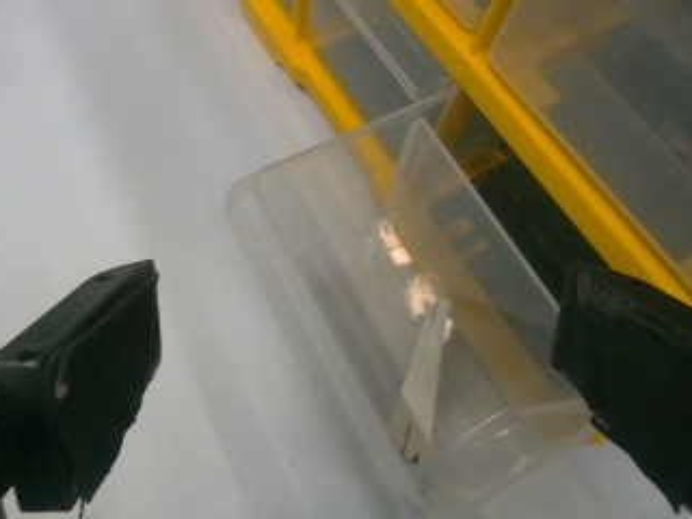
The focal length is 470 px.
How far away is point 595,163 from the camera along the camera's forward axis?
144 mm

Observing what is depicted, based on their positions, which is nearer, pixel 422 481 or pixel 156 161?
pixel 422 481

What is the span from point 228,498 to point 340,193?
0.146 m

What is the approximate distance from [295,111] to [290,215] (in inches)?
4.96

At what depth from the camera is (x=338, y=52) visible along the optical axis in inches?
9.92

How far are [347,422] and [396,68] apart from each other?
0.161 metres

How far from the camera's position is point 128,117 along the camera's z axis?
0.278 meters

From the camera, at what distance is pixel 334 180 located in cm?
19.3

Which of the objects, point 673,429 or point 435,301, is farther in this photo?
point 435,301

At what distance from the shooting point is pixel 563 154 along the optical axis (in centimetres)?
15.2

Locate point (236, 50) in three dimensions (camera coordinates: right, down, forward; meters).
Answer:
(-0.073, -0.139, 0.308)

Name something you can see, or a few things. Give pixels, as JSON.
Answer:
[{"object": "pale thin stick", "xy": [420, 381]}]

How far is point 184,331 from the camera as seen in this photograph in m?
0.233

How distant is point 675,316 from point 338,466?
177 millimetres

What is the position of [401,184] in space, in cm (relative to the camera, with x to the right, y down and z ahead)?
(2.5, -3.4, 21.7)

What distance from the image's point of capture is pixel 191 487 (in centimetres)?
20.6

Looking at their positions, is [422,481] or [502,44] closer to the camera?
[502,44]

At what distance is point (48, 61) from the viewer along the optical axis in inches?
11.32
